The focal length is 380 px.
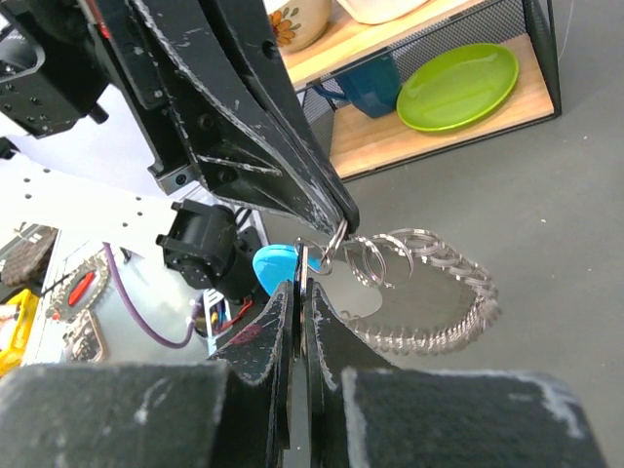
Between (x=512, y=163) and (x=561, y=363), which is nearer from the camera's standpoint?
(x=561, y=363)

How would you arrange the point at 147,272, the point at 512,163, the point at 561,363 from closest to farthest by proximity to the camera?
the point at 561,363, the point at 512,163, the point at 147,272

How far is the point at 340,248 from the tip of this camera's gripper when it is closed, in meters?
0.025

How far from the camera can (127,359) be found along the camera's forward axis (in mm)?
592

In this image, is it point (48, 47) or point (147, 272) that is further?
point (147, 272)

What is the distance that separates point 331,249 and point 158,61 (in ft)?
0.333

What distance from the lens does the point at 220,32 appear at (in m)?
0.149

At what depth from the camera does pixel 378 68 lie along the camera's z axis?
49.6 cm

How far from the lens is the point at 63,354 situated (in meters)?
0.691

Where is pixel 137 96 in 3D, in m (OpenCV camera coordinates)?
(-0.073, -0.059, 0.159)

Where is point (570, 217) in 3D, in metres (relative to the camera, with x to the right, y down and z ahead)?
(0.246, -0.018, 0.360)

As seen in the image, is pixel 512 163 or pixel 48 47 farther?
pixel 512 163

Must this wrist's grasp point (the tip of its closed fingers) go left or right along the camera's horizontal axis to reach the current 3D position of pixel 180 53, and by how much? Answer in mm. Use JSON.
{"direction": "left", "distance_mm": 44}

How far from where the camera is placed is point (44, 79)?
212mm

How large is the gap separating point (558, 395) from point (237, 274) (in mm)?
465

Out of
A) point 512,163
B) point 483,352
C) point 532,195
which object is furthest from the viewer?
point 512,163

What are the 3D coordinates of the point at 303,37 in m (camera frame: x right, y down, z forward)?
(-0.009, -0.232, 0.440)

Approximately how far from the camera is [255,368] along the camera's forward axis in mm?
71

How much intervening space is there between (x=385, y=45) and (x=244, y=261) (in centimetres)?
29.7

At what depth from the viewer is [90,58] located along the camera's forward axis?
8.68 inches

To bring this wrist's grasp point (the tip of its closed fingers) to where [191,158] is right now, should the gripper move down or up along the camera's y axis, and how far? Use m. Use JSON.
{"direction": "up", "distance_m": 0.058}

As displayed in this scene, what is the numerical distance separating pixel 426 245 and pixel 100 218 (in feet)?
1.213

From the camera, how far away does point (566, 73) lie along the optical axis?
1.465 ft

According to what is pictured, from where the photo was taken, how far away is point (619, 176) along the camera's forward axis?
356 mm

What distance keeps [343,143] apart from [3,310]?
280.8 centimetres

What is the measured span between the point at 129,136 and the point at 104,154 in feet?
0.182

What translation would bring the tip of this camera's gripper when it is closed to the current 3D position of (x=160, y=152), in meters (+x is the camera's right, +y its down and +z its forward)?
(-0.070, -0.061, 0.036)
